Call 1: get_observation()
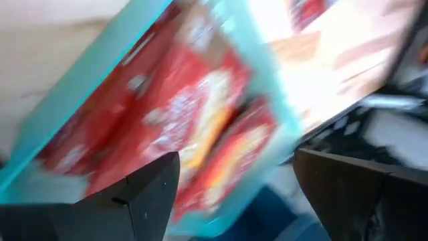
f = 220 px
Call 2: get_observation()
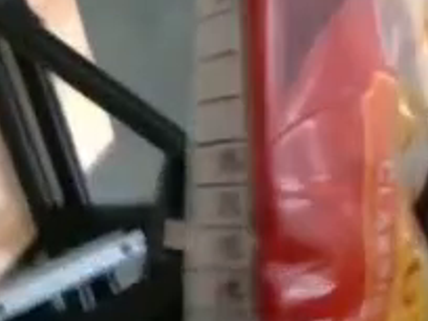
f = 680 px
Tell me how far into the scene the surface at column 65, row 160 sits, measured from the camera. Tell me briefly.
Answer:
27.3in, roughly.
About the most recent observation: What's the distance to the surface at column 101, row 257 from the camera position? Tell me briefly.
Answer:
Roughly 26.8in from the viewpoint.
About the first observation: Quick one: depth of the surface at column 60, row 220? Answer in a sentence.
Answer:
Its depth is about 1.6in.
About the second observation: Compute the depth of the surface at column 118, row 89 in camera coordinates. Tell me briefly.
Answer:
About 25.3in from the camera.
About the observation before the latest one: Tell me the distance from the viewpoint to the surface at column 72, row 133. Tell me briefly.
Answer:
Somewhere near 6.1in.
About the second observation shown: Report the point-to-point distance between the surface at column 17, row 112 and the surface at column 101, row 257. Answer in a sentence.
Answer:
It comes to 6.2in.
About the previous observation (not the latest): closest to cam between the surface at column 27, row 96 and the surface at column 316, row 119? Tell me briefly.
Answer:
the surface at column 27, row 96
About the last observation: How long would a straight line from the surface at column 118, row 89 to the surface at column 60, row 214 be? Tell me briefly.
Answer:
Best guess: 5.9in.
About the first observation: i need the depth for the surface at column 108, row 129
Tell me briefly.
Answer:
Roughly 6.1in.
